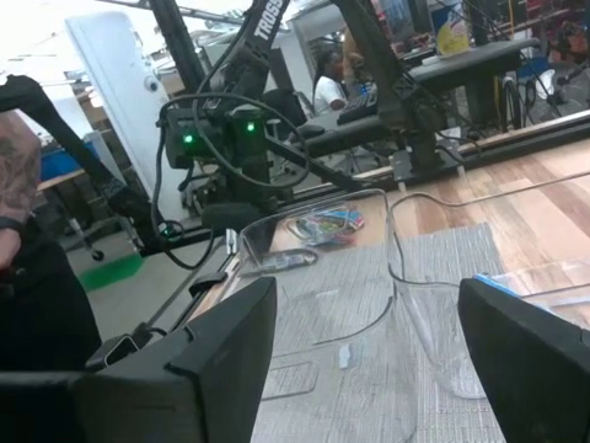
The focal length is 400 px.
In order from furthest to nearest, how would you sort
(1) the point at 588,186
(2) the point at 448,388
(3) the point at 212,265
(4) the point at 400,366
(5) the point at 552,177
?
1. (3) the point at 212,265
2. (5) the point at 552,177
3. (1) the point at 588,186
4. (4) the point at 400,366
5. (2) the point at 448,388

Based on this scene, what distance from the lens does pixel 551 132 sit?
710 mm

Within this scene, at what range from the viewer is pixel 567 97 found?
283.9 cm

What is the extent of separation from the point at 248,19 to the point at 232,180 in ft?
0.697

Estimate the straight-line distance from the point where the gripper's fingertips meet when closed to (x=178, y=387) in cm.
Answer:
6.4

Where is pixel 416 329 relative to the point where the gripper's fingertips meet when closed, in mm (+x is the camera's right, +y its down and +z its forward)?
(95, 83, 263)

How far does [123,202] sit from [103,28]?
3.839m

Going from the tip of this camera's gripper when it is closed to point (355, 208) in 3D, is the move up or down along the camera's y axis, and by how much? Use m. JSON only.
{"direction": "up", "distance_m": 0.042}

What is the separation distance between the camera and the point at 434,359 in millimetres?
330

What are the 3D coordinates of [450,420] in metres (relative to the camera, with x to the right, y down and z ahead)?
(0.111, 0.142, 0.274)

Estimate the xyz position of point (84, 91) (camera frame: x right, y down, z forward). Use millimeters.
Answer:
(-2039, -1263, 4073)

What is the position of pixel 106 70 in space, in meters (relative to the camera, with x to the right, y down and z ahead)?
(-1.805, -1.451, 4.014)

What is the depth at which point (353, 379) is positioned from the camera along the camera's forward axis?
0.346 metres

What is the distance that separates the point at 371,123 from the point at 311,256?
27.70 inches

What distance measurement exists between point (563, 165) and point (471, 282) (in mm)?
619

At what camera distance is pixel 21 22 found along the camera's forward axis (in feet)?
12.375

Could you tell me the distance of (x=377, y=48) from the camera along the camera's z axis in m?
0.635

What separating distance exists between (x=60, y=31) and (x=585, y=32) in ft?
15.875

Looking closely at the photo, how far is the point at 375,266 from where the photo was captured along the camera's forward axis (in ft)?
1.679

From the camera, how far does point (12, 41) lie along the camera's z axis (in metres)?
3.817

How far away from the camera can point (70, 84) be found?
401.8 cm

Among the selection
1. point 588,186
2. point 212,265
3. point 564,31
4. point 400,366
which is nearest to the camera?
point 400,366

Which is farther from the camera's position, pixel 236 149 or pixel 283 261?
pixel 283 261

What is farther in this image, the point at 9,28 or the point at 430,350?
the point at 9,28

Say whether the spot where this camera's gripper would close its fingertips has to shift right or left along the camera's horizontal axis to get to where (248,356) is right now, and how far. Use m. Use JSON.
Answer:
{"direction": "left", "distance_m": 0.029}

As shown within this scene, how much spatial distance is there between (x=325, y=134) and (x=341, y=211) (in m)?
0.566

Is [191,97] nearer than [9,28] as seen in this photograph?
Yes
